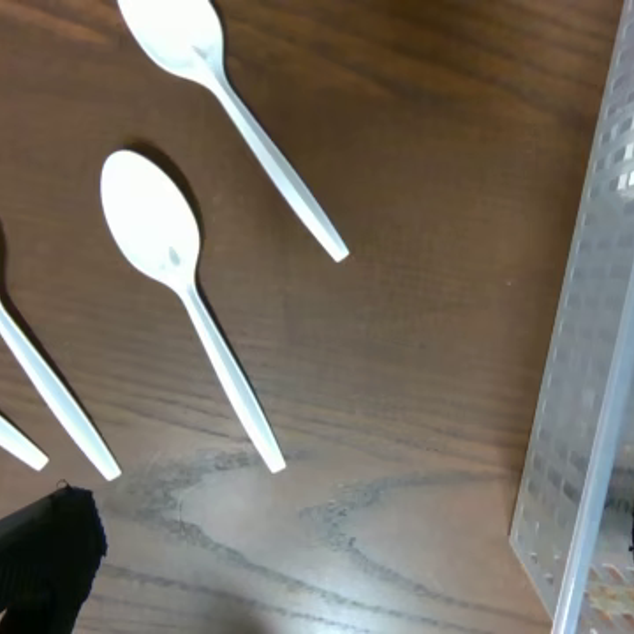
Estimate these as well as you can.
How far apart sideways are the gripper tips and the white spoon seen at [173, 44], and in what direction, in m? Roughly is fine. Best guess: 0.09 metres to the left.
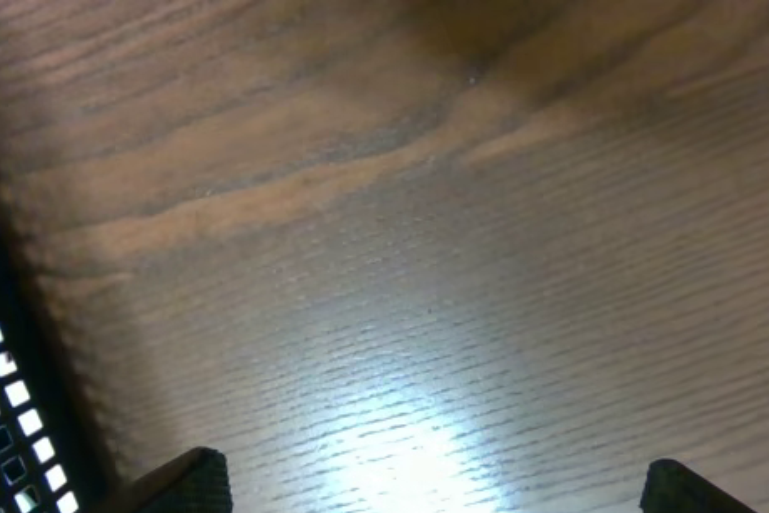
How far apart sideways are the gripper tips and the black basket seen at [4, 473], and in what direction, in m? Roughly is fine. Best guess: 0.15 metres to the left.
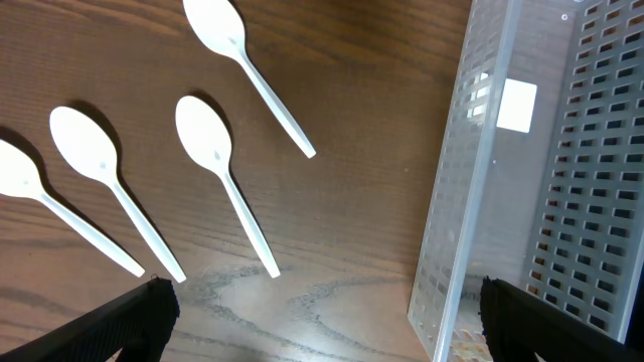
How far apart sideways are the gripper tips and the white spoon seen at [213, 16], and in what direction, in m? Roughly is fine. Best guess: 0.09 metres to the left.
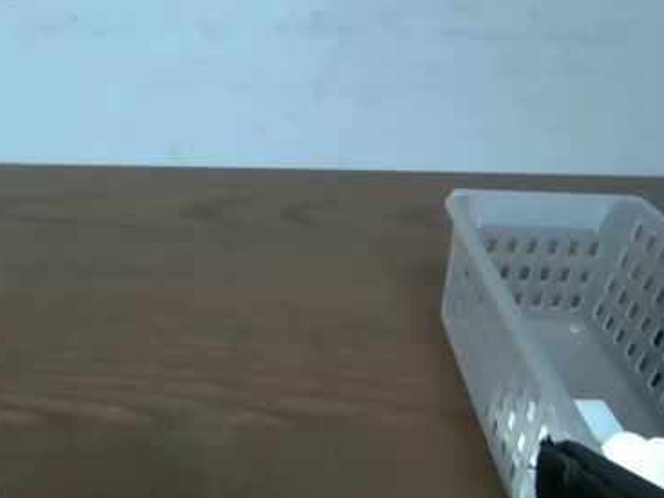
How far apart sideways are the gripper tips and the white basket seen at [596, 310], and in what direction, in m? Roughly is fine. Best guess: 0.23 metres to the right.
